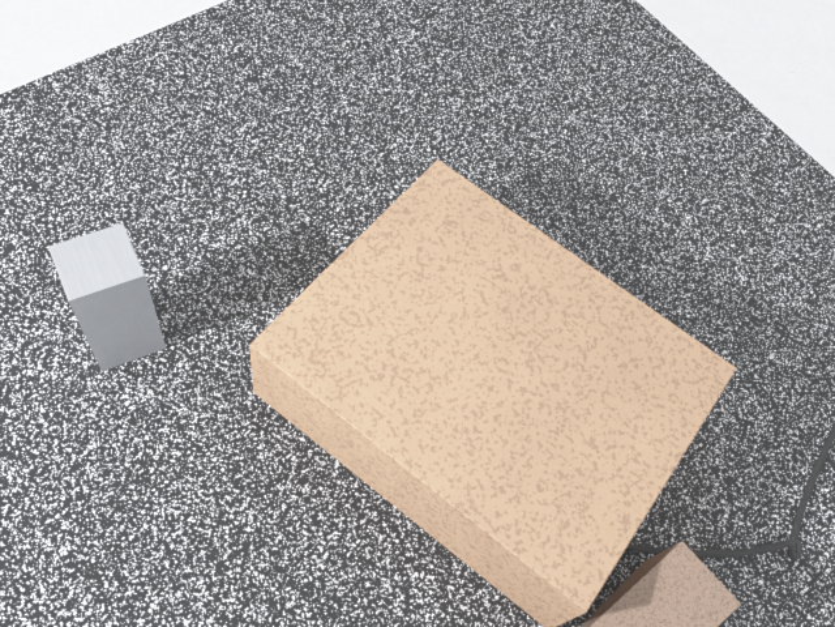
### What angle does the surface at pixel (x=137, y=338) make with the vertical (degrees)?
0

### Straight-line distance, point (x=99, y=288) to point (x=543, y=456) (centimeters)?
27.5

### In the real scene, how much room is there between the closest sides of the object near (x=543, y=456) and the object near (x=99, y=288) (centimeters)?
6.8

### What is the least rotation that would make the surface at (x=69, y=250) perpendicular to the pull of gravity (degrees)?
0

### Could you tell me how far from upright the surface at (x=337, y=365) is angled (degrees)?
90

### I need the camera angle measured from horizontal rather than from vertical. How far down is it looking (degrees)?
61

